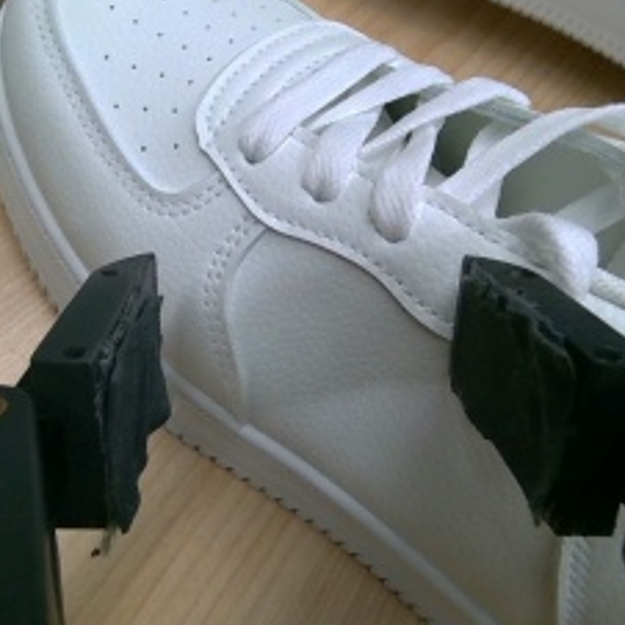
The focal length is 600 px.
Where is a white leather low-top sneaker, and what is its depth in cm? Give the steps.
Position in the image: (222, 136)
Opposite edges: (317, 522), (472, 81)
Span in pixels = √((472 − 317)² + (522 − 81)²) = 467 px
Actual span ≈ 10.8 cm
Distance from the camera = focal length × actual span / span in pixels = 600 × 10.8 / 467 = 13.9 cm
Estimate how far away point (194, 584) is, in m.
0.15
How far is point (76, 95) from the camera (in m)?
0.14
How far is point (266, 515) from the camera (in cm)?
16.1
